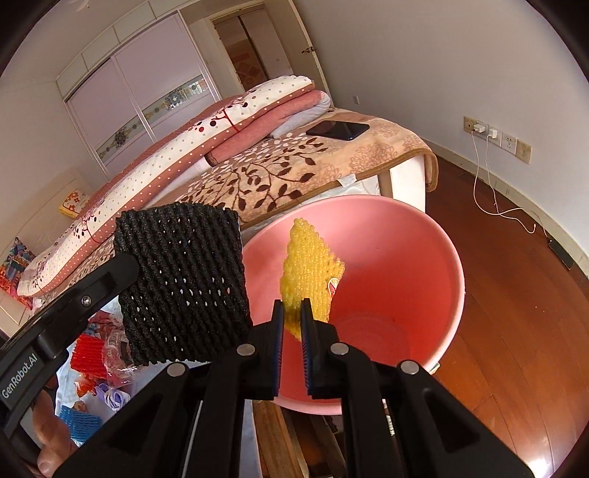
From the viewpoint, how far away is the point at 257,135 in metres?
0.56

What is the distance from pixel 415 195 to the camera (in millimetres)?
452

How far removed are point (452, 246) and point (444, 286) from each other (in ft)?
0.12

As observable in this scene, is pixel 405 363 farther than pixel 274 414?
No

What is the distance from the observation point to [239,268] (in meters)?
0.13

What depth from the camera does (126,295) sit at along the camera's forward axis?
0.10m

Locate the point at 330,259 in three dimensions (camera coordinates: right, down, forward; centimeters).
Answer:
(2.7, 0.6, 15.7)

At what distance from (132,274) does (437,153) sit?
156.1cm

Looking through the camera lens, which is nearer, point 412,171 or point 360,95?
point 412,171

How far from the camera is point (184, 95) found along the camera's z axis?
5.968 ft

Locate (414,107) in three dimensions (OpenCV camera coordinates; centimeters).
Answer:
(79.4, -93.0, 110.7)

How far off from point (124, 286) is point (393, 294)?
31.6 cm

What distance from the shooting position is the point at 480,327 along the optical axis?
468 mm

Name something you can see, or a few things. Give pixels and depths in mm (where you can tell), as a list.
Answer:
- blue foam net (79, 421)
- yellow foam net (309, 272)
- pink bin (405, 257): 238 mm

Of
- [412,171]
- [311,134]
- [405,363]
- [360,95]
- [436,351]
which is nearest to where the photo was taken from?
[405,363]

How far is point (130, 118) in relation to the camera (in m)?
1.76

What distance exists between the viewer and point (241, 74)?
2484 millimetres

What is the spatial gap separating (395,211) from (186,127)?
1556 mm
